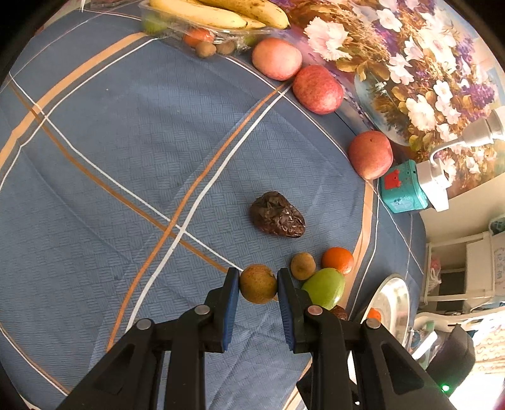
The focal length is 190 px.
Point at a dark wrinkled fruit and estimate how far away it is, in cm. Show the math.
Location: (272, 214)
Edge pixels: (264, 232), (291, 204)
Size in the image = sqrt((291 - 264)^2 + (232 - 204)^2) = 39 px
Physical size ≈ 3.2 cm
Distance from the camera = focal length * physical size / size in the image = 190 * 3.2 / 39 = 15.6 cm
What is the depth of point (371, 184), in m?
0.288
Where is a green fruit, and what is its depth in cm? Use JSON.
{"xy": [325, 286], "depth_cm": 15.9}
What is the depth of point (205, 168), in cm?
15.9
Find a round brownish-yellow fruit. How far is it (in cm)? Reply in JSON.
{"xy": [256, 282], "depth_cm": 10.4}
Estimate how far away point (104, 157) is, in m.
0.118
